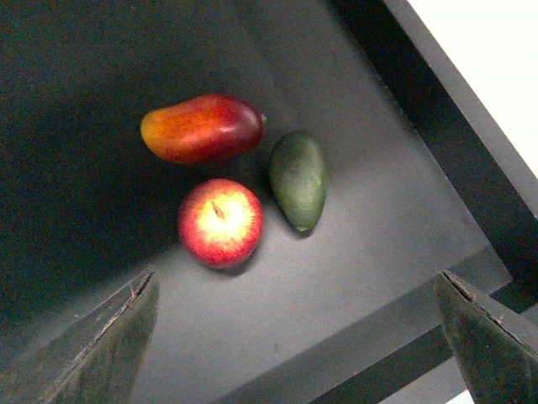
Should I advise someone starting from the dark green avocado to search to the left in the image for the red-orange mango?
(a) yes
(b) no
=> a
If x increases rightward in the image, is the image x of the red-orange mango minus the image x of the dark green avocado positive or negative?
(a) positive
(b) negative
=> b
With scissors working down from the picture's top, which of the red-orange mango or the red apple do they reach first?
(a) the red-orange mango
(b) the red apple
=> a
